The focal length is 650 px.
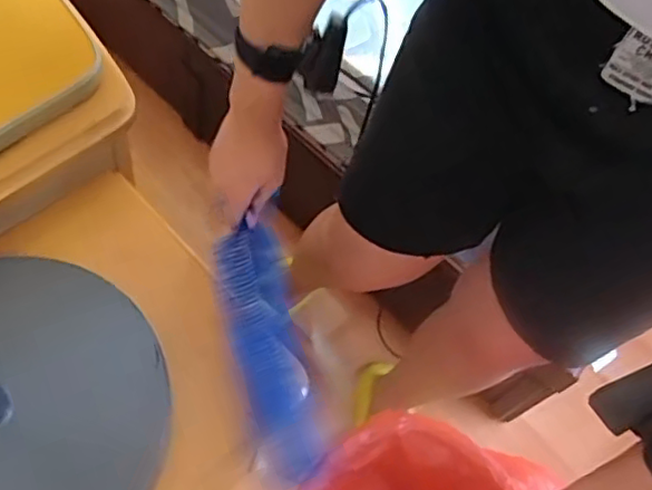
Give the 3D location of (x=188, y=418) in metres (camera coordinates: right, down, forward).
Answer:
(-0.144, 0.179, 0.673)

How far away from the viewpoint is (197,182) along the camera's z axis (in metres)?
1.44

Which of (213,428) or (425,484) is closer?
(213,428)

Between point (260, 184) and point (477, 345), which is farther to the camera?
point (477, 345)

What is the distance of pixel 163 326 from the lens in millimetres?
712

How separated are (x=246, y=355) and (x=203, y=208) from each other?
85.8 cm

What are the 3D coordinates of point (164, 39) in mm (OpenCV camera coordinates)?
(-333, -423, 1284)

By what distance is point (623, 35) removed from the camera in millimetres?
417

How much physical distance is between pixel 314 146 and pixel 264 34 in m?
0.61

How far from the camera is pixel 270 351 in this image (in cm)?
67.1

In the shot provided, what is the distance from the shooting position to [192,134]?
1.42m

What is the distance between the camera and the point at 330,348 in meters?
1.21

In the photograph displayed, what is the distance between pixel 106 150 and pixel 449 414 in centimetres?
83.1

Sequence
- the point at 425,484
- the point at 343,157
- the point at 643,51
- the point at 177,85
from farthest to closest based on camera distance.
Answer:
the point at 177,85 > the point at 343,157 > the point at 425,484 > the point at 643,51

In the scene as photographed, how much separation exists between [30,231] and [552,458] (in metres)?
0.94

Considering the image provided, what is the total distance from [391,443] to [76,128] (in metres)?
0.47

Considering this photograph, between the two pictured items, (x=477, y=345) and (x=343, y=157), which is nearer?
(x=477, y=345)

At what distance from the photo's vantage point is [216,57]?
1187 mm

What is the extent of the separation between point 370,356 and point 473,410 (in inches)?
8.33

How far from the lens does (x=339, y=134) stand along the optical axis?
1086 millimetres

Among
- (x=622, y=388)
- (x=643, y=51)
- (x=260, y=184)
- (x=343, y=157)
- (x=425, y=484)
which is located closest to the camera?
(x=643, y=51)

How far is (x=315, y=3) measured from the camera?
510mm

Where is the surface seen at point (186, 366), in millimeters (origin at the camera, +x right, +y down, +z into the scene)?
(-152, 132, 701)
